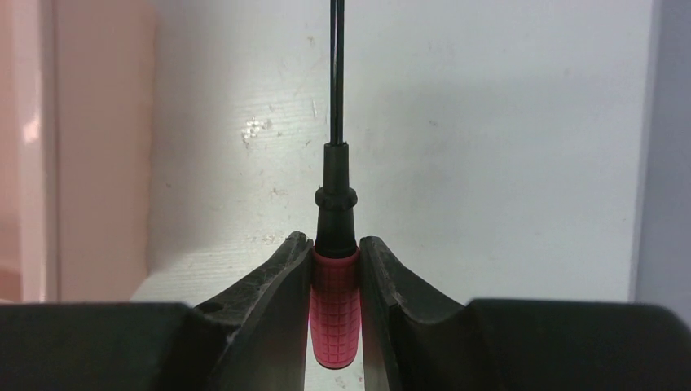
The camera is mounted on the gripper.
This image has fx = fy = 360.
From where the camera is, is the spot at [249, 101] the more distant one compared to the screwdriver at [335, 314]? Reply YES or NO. YES
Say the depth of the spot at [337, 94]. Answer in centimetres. Somewhere near 13.4 cm.
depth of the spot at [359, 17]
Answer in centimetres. It's roughly 27.6 cm from the lens.
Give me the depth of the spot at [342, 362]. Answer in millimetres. The spot at [342, 362] sits about 149 mm away.
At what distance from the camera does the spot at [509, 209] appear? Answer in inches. Somewhere near 12.3 in.
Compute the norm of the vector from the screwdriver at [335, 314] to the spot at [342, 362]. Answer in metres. Looks like 0.025 m.
